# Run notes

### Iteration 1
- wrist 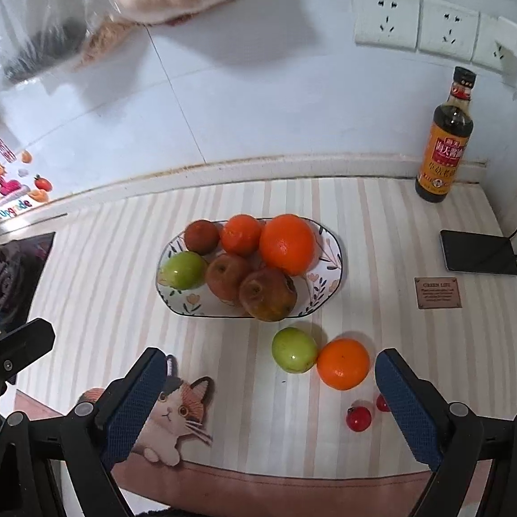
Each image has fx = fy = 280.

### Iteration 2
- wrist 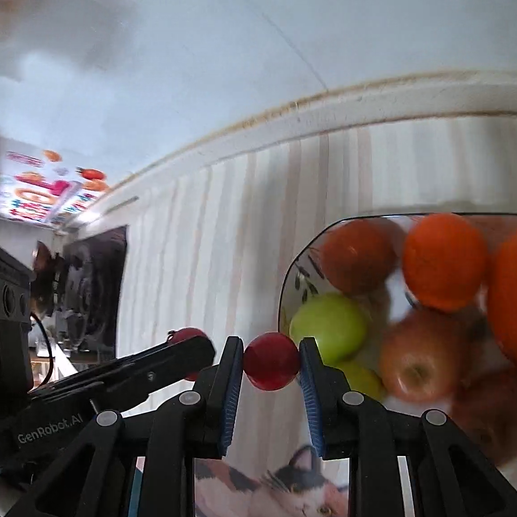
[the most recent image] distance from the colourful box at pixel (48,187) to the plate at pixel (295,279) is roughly 24 in
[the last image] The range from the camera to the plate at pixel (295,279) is 9 in.
